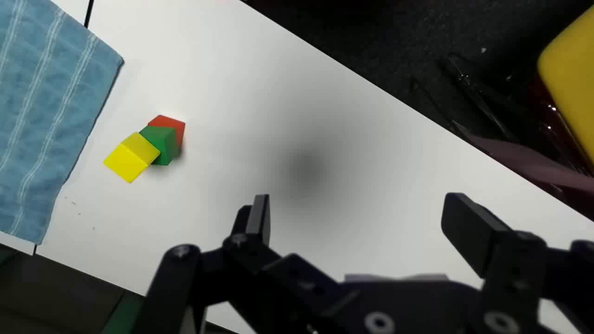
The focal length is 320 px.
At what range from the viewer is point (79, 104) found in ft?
1.907

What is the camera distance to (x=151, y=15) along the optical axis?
511mm

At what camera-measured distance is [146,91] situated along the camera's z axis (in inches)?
22.45

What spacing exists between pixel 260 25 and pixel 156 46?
7.04 inches

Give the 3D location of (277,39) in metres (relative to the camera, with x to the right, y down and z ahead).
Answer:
(-0.024, -0.207, 0.518)

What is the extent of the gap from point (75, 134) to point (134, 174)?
23.9cm

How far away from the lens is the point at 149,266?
775 millimetres

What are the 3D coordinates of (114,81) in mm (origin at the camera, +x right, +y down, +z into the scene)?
(-315, -151, 564)

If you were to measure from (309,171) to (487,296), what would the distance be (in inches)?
21.63

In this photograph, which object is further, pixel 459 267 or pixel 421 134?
pixel 459 267

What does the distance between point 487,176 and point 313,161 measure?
1.118 ft

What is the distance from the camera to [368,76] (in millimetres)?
1269

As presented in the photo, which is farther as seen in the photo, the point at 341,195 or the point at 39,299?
the point at 39,299

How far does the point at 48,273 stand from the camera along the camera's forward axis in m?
1.172

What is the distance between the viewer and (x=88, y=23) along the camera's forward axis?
523mm

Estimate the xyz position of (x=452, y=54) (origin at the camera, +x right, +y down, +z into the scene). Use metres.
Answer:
(0.608, -0.428, 1.207)

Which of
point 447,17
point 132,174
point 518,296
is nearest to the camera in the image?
point 518,296

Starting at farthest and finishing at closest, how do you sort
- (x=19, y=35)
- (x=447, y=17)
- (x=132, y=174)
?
(x=447, y=17) → (x=19, y=35) → (x=132, y=174)

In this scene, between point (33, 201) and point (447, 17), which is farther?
point (447, 17)

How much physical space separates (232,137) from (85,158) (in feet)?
1.013

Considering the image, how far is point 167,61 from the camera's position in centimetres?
54.4

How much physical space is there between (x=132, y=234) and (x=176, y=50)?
0.435 m

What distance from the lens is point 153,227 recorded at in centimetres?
71.6
